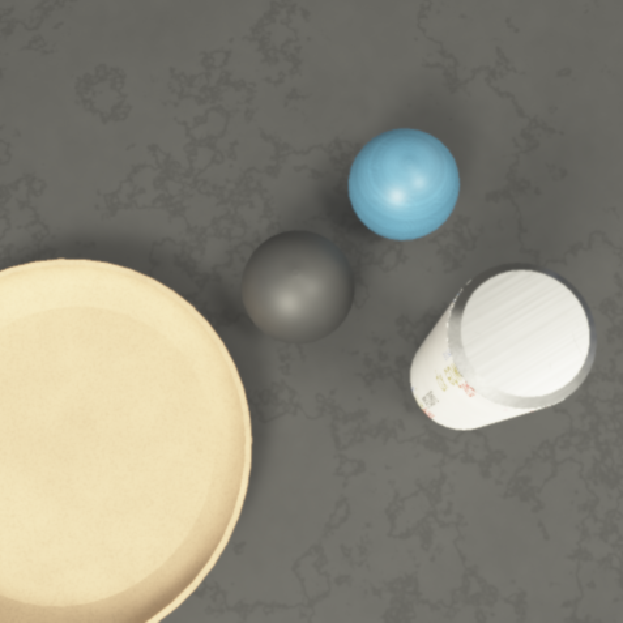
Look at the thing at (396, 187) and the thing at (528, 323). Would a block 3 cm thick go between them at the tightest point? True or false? true
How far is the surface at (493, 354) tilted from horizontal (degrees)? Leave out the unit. 0
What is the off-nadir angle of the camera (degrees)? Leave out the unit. 12
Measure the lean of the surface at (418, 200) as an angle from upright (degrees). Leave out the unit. 52
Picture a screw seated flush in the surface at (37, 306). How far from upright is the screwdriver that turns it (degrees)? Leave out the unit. 23
